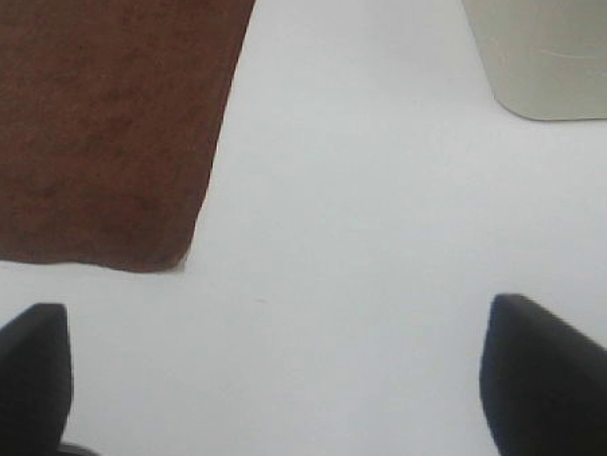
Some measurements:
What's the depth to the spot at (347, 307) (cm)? Approximately 39 cm
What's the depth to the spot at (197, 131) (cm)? Approximately 46 cm
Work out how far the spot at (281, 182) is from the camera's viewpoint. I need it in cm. Approximately 44 cm
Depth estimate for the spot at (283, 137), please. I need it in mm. Approximately 461 mm
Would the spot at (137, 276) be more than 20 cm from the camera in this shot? Yes
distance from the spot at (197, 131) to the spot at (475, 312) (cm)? Approximately 22 cm
